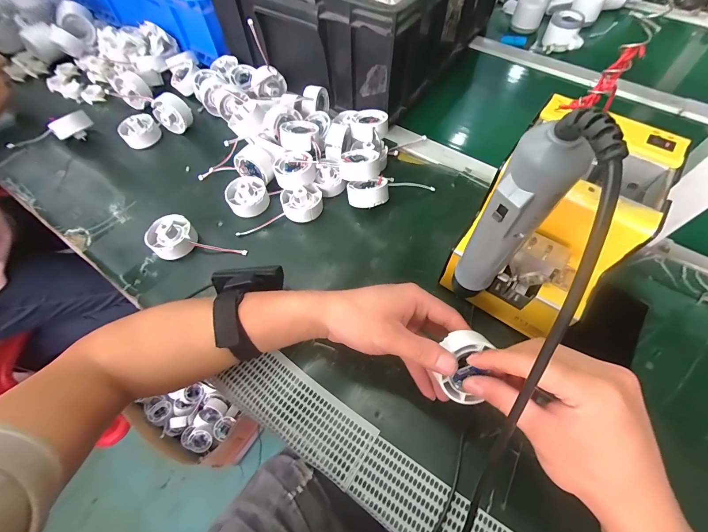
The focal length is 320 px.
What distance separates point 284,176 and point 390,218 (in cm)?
15.2

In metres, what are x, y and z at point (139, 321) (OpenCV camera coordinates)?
(-0.199, 0.052, 0.298)

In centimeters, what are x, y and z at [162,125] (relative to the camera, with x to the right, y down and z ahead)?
(-31.4, -23.1, 52.8)

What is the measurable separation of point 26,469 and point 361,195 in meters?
0.38

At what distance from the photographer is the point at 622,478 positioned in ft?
0.62

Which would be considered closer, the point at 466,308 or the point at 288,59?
the point at 466,308

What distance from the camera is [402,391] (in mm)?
328

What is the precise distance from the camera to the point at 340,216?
44.5cm

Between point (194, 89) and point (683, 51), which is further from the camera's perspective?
point (683, 51)

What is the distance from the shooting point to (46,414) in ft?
0.84

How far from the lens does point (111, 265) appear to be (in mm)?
406

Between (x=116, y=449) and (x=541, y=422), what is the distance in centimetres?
123.1

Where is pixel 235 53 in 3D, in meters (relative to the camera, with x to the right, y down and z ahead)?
(-0.212, -0.379, 0.576)

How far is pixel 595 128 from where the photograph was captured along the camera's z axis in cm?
11.8

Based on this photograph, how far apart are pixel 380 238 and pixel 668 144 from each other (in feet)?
0.94

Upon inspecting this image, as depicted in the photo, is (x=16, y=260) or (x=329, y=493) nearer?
(x=329, y=493)

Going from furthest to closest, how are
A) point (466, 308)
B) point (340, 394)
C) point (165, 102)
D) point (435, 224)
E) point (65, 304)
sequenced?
point (65, 304) > point (165, 102) > point (435, 224) > point (466, 308) > point (340, 394)

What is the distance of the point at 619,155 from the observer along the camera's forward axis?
0.11m

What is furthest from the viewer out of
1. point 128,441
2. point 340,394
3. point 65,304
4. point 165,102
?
point 128,441

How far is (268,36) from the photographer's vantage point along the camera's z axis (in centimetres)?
52.9

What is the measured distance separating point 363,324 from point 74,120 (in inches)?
23.13

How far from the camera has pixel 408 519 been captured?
0.27 metres

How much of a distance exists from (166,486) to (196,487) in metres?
0.08
